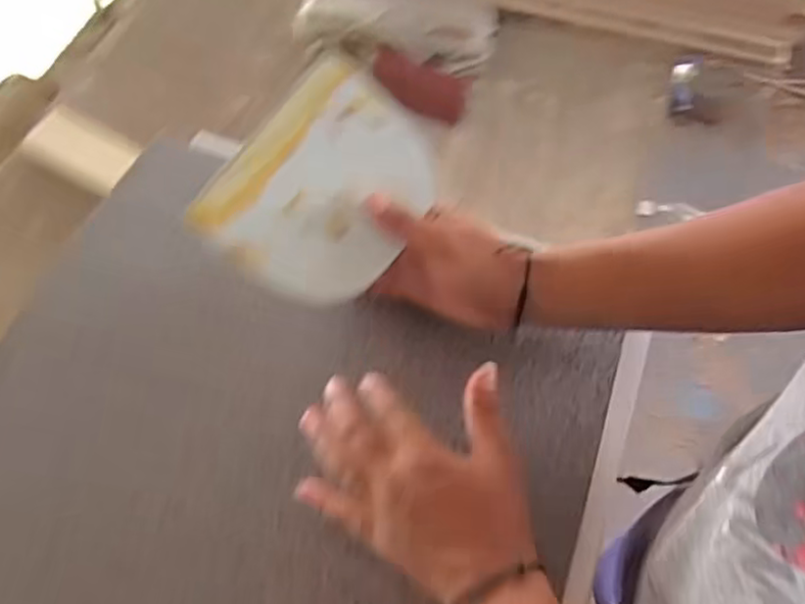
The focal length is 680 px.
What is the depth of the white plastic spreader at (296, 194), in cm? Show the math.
Edge pixels: (402, 107), (250, 278)
Actual span ~ 15.1 cm
Span in pixels = sqrt((402 - 250)**2 + (278 - 107)**2) = 229 px
Distance from the camera = focal length * actual span / span in pixels = 680 * 15.1 / 229 = 44.8 cm
